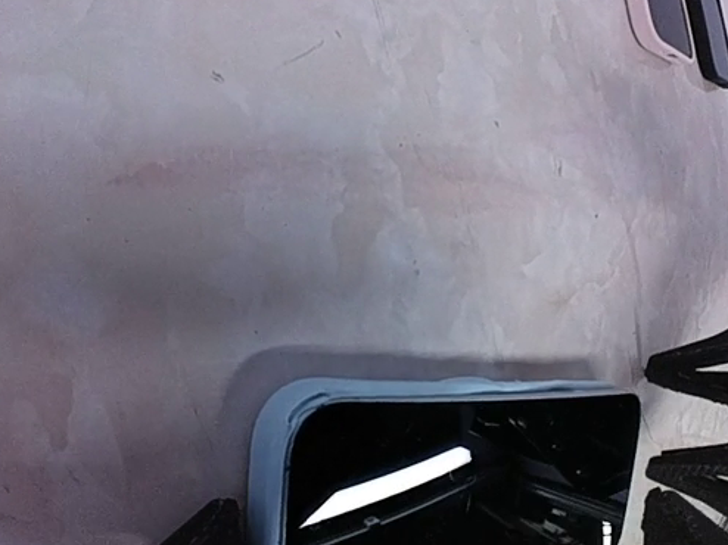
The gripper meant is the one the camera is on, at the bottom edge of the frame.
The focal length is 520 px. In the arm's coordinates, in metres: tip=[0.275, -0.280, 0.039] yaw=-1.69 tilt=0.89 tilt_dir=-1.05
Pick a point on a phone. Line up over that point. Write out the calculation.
Phone: pixel (659, 18)
Where the gripper would land: (370, 496)
Gap right in the picture ≈ 0.192 m
Gap up in the picture ≈ 0.190 m
Picture right, in the arm's axes = (cos(yaw), sin(yaw)) = (cos(-1.69), sin(-1.69)) = (-0.119, -0.993)
Picture up, in the arm's axes = (-sin(yaw), cos(yaw)) = (0.993, -0.119)
Move = gap right × picture right + gap up × picture up = 0.192 × (-0.119, -0.993) + 0.190 × (0.993, -0.119) = (0.166, -0.213) m
Goal = tip + move = (0.275, -0.280) + (0.166, -0.213) = (0.441, -0.493) m
Distance to move = √(0.166² + (-0.213)²) = 0.270 m
Already lined up (within 0.02 m)? 0.270 ≥ 0.02, so no
